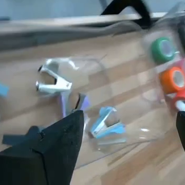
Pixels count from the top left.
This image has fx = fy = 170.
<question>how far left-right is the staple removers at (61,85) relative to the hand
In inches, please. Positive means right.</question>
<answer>-3.7</answer>
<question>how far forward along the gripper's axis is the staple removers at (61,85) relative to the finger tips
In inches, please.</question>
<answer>6.2</answer>
